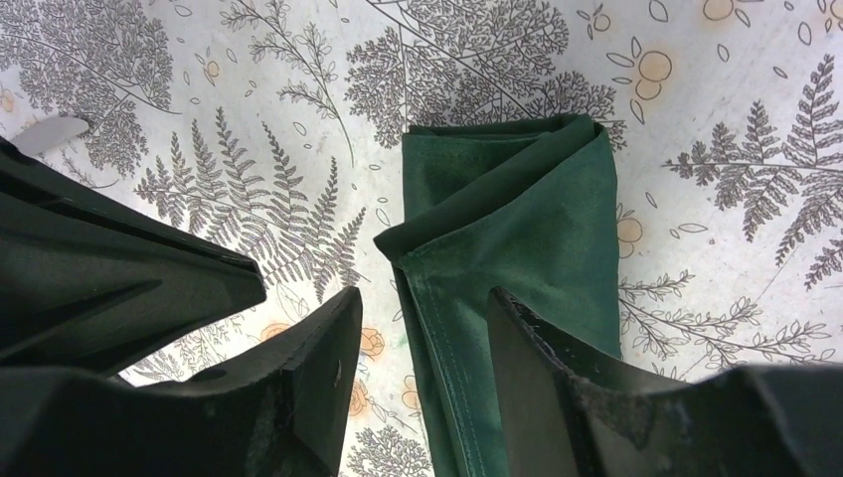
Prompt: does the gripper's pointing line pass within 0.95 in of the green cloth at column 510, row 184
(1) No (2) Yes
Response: 1

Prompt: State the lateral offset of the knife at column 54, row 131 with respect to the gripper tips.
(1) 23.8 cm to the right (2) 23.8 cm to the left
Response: 2

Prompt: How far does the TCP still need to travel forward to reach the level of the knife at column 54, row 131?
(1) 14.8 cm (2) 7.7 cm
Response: 1

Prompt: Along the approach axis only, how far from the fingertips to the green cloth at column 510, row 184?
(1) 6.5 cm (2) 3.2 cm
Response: 2

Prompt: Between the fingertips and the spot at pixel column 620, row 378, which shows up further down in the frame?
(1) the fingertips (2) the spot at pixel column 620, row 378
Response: 2

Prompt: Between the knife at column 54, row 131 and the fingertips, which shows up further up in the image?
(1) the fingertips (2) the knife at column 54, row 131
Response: 2

